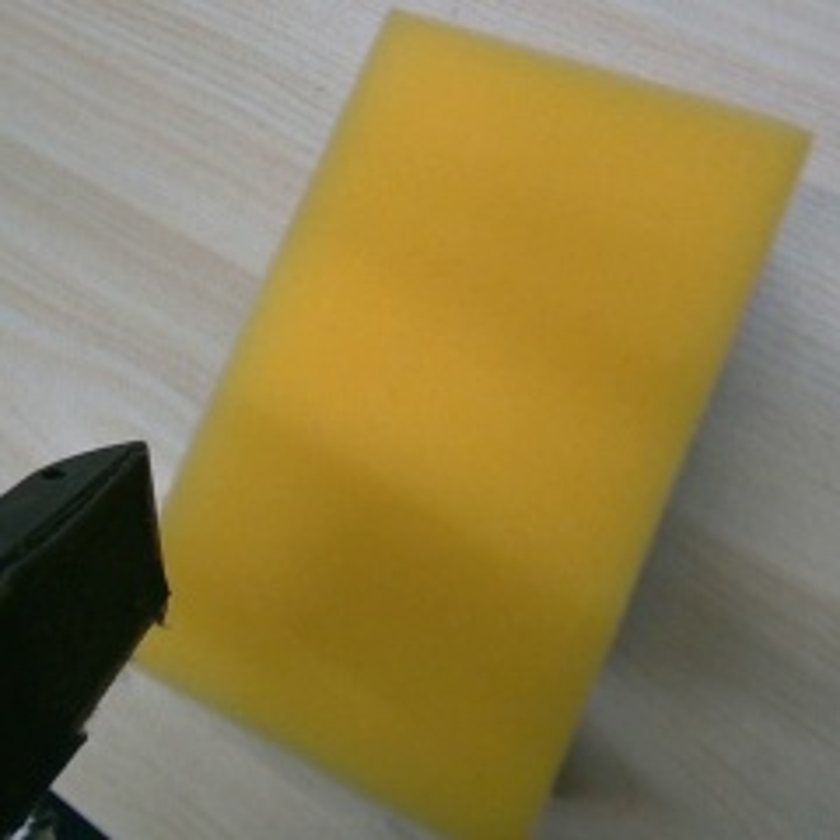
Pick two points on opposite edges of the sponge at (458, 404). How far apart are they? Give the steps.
Real span ≈ 10.9 cm
Edge pixels: (312, 758), (596, 73)
Span in pixels = sqrt((596 - 312)^2 + (758 - 73)^2) = 742 px
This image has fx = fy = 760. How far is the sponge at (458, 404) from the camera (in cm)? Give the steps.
Depth = focal length * real span / span in pixels = 760 * 10.9 / 742 = 11.2 cm
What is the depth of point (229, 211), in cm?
16.2
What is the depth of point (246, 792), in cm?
14.3
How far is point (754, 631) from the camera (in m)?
0.131
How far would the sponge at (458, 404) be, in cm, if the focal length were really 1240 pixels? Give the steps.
Depth = focal length * real span / span in pixels = 1240 * 10.9 / 742 = 18.2 cm
